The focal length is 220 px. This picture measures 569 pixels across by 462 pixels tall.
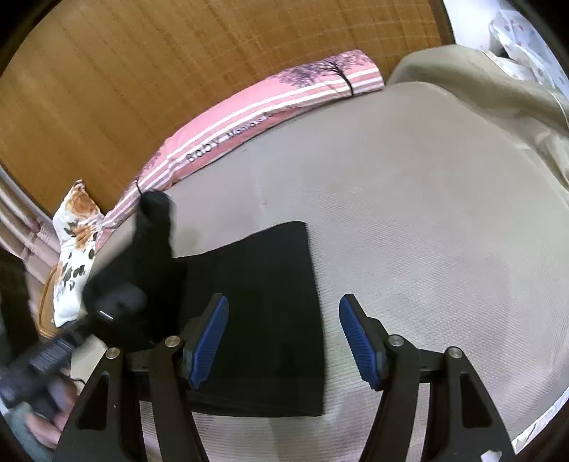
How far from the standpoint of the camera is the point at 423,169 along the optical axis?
0.726 feet

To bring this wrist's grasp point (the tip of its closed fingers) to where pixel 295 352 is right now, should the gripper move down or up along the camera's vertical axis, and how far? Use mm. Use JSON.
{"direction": "down", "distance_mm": 59}

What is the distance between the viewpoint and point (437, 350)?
0.126 metres

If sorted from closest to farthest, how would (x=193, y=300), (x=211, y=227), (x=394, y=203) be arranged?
(x=394, y=203), (x=193, y=300), (x=211, y=227)

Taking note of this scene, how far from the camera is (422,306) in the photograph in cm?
15.1

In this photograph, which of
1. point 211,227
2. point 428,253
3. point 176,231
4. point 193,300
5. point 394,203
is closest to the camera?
point 428,253

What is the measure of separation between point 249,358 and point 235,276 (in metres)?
0.099

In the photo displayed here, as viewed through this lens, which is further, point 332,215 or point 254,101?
point 254,101

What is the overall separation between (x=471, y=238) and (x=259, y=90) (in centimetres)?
47.2

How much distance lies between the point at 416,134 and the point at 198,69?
54.9cm

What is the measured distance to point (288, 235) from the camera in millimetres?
251

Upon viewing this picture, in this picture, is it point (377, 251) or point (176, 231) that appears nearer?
point (377, 251)

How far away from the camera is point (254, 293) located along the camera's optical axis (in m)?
0.225

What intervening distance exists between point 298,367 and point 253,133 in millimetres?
441

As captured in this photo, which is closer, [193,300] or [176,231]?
[193,300]

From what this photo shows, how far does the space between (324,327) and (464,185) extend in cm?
22.5

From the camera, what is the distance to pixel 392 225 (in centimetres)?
20.4

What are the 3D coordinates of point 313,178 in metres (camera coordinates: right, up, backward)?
(0.042, 0.086, -0.293)

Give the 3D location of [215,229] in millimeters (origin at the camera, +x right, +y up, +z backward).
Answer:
(-103, 17, -325)

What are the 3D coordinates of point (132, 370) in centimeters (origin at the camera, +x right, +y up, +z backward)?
(-5.6, -4.9, -5.7)

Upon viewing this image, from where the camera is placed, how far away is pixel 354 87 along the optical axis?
0.357 meters

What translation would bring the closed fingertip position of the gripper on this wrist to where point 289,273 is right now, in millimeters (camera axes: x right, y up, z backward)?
(6, 3, -94)

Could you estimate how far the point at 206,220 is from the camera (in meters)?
0.352

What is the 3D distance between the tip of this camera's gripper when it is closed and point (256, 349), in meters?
0.090

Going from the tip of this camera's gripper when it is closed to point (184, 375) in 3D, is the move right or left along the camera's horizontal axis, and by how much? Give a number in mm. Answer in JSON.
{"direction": "left", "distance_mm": 35}

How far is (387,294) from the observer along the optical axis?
17.2 cm

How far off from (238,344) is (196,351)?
0.143 metres
